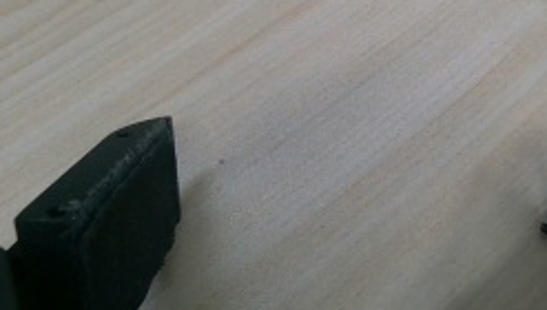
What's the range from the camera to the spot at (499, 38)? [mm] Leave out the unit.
120
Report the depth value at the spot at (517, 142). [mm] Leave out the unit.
108
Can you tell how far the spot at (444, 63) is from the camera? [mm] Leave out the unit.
118
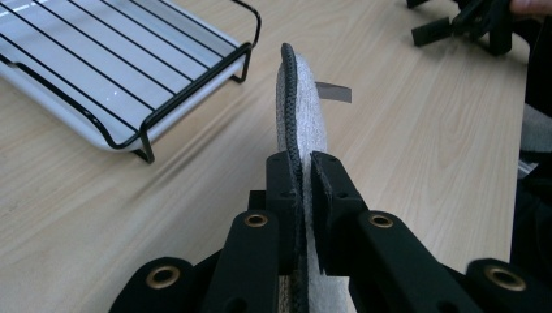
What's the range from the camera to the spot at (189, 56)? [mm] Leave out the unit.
247
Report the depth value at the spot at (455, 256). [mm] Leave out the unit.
210
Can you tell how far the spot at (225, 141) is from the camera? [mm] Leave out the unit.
216
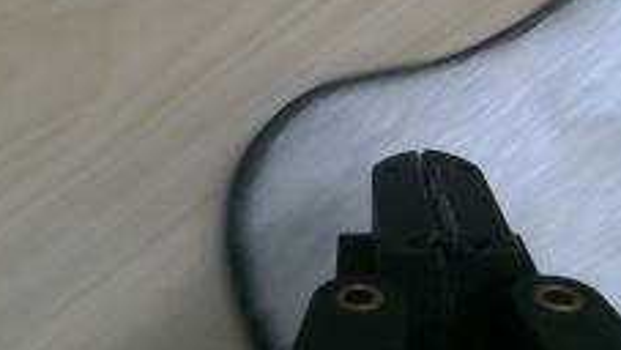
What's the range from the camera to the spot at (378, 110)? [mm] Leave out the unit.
157
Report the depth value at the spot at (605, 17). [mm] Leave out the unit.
170
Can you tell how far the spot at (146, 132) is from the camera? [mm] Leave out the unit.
153
